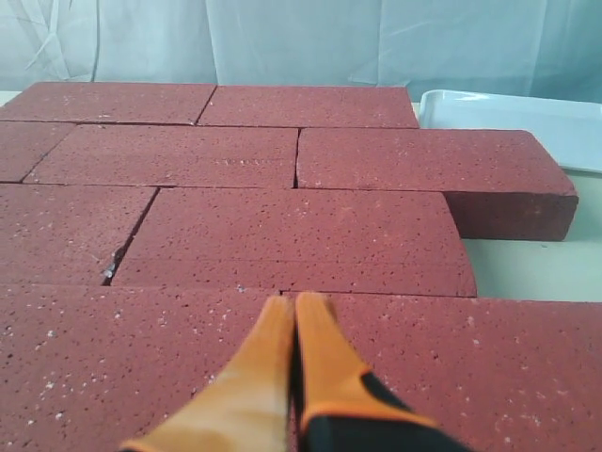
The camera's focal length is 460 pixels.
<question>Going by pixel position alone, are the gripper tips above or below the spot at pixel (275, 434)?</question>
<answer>above</answer>
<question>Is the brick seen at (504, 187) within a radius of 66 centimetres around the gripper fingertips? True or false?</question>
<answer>true</answer>
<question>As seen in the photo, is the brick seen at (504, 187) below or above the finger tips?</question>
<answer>above</answer>
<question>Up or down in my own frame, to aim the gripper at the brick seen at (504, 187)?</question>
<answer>down</answer>
